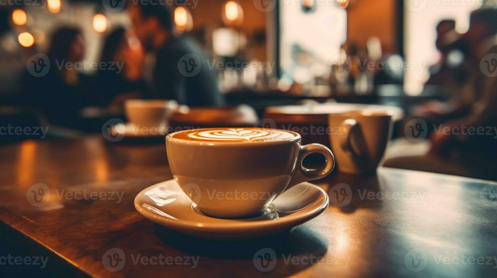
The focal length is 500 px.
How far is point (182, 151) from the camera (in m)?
0.382
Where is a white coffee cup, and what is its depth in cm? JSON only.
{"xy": [240, 170], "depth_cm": 37.3}
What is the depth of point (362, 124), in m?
0.552
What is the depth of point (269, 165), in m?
0.378
